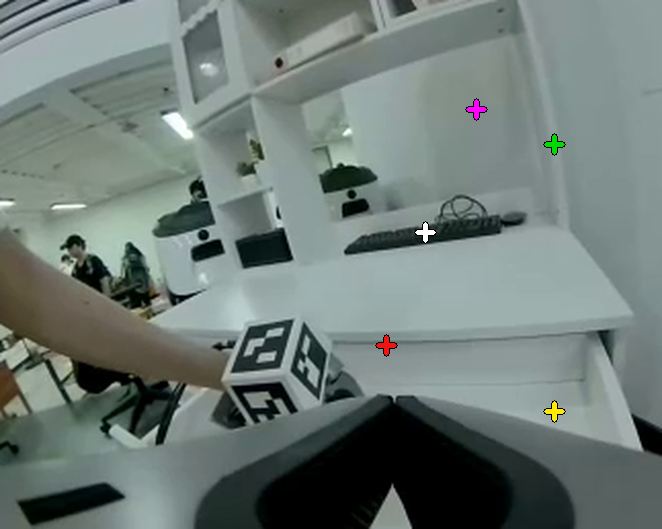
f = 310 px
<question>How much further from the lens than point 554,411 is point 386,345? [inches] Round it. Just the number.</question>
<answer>5</answer>
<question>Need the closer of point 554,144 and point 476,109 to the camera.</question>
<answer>point 554,144</answer>
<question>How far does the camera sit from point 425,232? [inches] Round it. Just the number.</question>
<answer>31</answer>
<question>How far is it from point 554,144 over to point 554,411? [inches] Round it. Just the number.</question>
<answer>19</answer>
